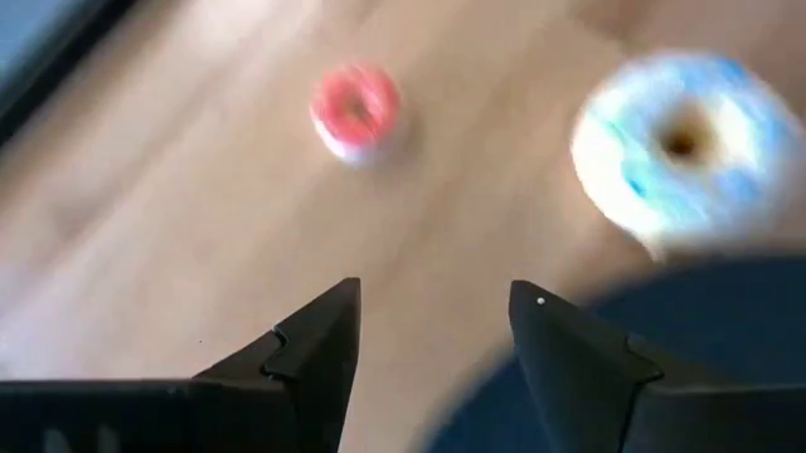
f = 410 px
Prompt: Suppose the small pink donut near (x=355, y=111) is to be moved into the cream donut near (x=680, y=140)'s column of the photo. Is the needed shift toward the left?
a. no b. yes
Response: a

Prompt: If the cream donut near (x=680, y=140) rolls and bumps the small pink donut near (x=355, y=111), does the small pink donut near (x=355, y=111) get pushed right or left as the camera sees it?
a. left b. right
Response: a

